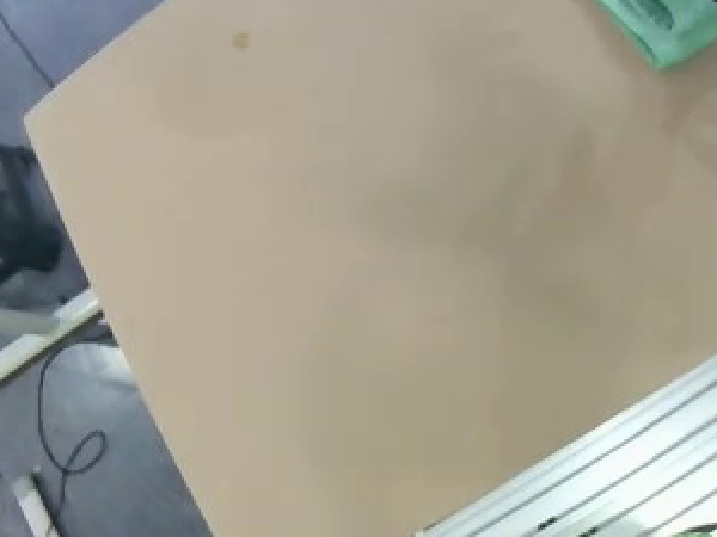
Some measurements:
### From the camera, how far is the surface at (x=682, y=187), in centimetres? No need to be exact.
Approximately 70 cm

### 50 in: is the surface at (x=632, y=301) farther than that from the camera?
No

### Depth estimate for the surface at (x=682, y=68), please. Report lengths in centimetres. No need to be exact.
Approximately 71 cm

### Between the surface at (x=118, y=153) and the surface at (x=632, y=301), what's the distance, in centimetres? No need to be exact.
Approximately 53 cm

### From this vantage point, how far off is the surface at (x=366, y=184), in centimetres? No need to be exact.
Approximately 78 cm

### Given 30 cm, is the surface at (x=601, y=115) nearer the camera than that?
No

